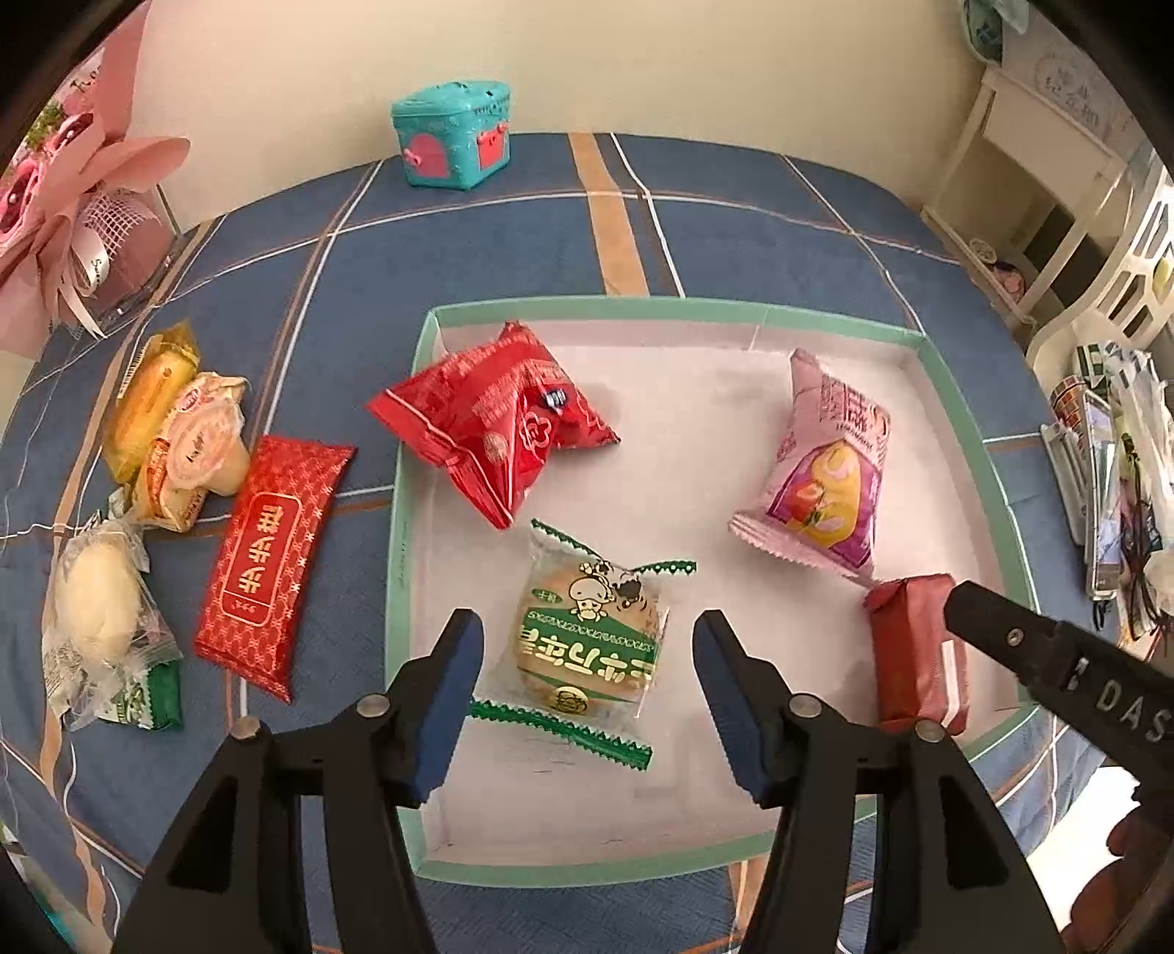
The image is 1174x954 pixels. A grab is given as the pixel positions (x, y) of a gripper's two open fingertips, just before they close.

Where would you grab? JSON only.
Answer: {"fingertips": [[490, 586], [674, 688]]}

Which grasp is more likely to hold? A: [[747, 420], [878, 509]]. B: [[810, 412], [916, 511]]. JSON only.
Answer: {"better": "A", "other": "finger_hits_object"}

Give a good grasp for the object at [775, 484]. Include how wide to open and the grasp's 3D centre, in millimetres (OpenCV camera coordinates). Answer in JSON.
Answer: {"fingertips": [[740, 436], [883, 513]], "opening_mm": 79, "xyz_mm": [103, -13, 181]}

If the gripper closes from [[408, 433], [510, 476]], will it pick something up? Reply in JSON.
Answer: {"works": false, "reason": "too_narrow"}

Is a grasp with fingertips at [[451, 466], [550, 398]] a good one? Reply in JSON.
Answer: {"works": false, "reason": "too_narrow"}

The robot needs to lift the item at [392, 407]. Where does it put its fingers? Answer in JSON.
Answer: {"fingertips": [[424, 495], [572, 375]]}

